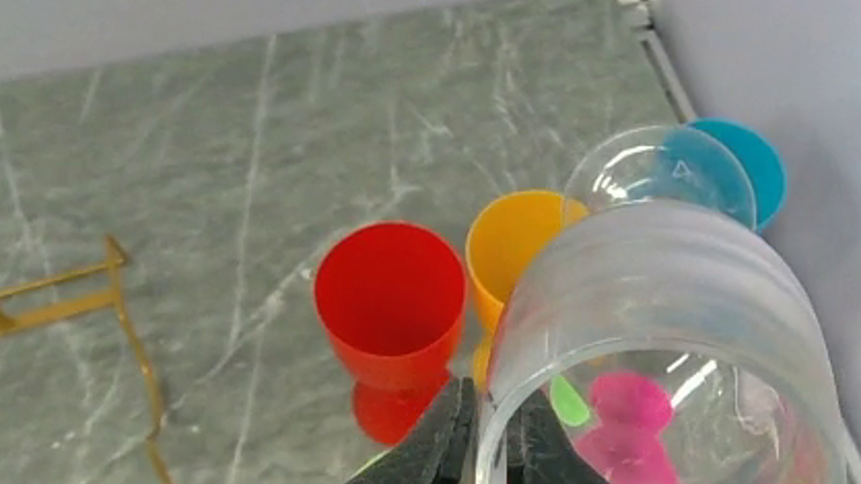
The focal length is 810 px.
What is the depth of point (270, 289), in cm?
62.0
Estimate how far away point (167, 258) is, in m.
0.63
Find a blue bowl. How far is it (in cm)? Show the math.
Position in the image: (754, 155)
Endpoints: (721, 120), (779, 210)
Apparent size = √((779 − 721)² + (210 − 120)²) = 107 px
True size ≈ 6.8 cm
Distance = focal length × true size ÷ apparent size = 810 × 6.8 ÷ 107 = 51.5 cm
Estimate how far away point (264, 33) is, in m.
0.73
